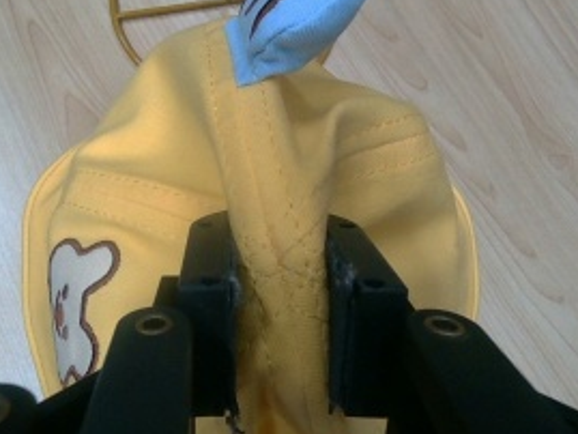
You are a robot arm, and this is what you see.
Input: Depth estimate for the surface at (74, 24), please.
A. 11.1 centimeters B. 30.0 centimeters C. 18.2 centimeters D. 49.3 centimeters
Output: B
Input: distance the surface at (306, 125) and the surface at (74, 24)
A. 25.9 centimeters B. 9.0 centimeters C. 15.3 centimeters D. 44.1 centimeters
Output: A
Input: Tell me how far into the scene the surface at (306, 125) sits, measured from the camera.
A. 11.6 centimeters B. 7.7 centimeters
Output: A
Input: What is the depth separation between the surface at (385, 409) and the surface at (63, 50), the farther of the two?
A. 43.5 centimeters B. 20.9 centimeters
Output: B
